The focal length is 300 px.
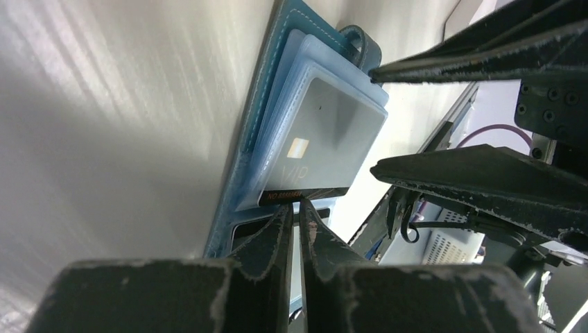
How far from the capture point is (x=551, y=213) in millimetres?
110

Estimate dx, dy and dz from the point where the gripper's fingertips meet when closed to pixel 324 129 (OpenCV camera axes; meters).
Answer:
(0.013, -0.035, -0.019)

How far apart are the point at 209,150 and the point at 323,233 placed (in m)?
0.05

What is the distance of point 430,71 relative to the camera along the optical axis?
0.371ft

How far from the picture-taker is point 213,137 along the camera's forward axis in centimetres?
10.1

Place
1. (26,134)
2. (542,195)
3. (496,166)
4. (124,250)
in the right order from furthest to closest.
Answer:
(496,166) → (542,195) → (124,250) → (26,134)

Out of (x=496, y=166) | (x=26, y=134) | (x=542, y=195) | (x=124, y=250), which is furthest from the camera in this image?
(x=496, y=166)

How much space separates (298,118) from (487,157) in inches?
3.78

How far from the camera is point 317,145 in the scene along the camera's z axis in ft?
0.44

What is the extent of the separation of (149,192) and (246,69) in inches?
2.00

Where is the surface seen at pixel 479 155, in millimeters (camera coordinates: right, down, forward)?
(88, -6, 146)

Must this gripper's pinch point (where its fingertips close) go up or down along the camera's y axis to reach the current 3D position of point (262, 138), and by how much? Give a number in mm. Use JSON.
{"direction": "up", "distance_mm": 29}

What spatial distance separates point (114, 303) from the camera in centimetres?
3.1

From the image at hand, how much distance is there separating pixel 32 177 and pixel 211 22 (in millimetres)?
59

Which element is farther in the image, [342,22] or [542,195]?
[342,22]

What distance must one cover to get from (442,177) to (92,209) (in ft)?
0.42

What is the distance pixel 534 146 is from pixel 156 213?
18.0 cm

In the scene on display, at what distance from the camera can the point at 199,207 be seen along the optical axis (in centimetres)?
10.7

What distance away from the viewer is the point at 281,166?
0.12 meters

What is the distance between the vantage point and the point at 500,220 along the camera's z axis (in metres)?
0.32

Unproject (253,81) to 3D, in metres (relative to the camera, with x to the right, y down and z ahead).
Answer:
(-0.016, -0.030, 0.105)

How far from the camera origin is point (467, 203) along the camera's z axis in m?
0.13

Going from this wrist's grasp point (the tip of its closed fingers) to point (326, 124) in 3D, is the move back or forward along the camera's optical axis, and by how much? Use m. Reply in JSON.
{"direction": "back", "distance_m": 0.019}

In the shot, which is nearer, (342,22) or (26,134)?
(26,134)

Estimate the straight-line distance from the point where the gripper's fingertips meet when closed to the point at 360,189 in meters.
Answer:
0.10

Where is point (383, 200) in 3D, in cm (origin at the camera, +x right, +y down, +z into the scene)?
(8.6, 3.4, 30.4)

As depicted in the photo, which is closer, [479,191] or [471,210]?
[479,191]
